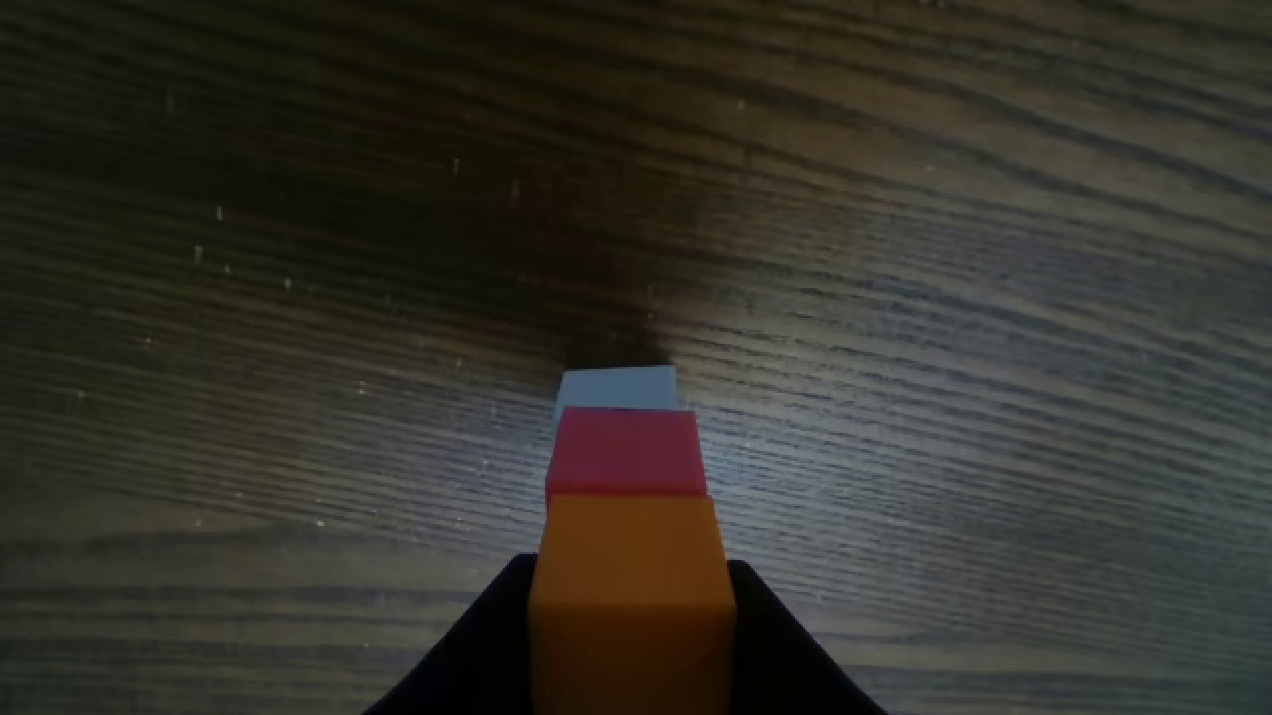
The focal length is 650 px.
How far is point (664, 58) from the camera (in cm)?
12.7
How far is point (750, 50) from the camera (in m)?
0.127
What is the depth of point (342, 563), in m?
0.171
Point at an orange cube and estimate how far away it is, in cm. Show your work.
Location: (633, 608)
Endpoints: (529, 603), (734, 603)
Apparent size = 734 − 529 = 205 px
Physical size ≈ 2.5 cm
Distance from the camera = focal length × physical size / apparent size = 650 × 2.5 / 205 = 7.9 cm
